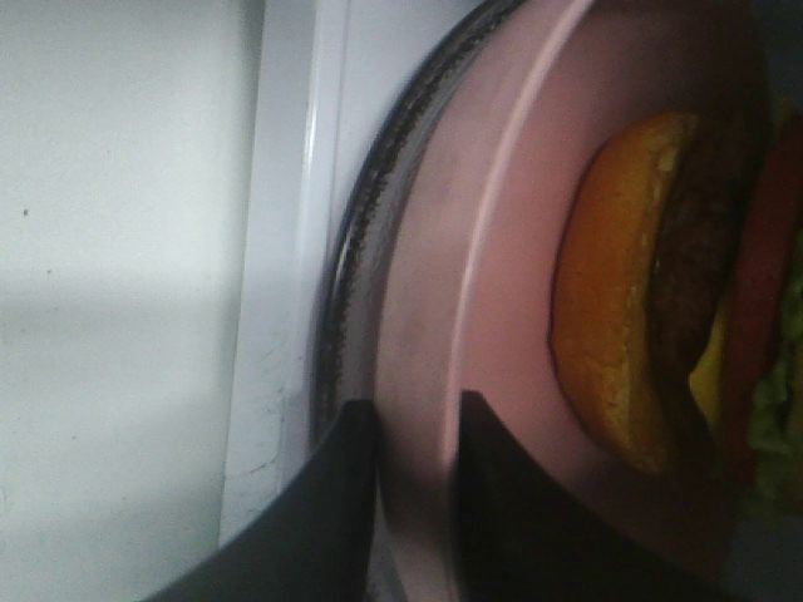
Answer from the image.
Query: Looking at this photo, which direction (right or left) should the gripper shift to line up with the burger?
(1) left
(2) right
Result: 2
Query: Could you check whether the pink plate at column 570, row 72 is right or left of the gripper in this image?
(1) right
(2) left
Result: 1
Query: Picture-wise, is the burger up or down from the pink plate at column 570, row 72?
(1) down
(2) up
Result: 1
Query: If the gripper moves 10 centimeters straight forward, do its fingertips overshoot the position level with the pink plate at column 570, row 72?
(1) No
(2) Yes
Result: 2
